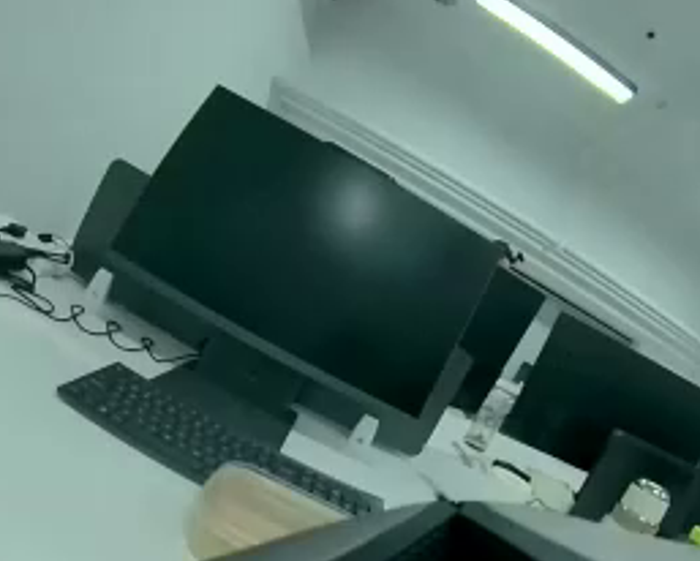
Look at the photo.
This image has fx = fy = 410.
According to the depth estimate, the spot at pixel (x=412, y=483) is 2.2 ft from the camera.
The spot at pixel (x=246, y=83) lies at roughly 8.7 ft from the camera.
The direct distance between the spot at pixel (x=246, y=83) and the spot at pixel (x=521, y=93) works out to 7.1 ft.
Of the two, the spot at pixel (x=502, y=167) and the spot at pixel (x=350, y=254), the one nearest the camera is the spot at pixel (x=350, y=254).
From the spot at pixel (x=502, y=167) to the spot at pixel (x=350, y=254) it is 9.5 ft.
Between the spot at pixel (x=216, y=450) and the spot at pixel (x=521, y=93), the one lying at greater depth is the spot at pixel (x=521, y=93).
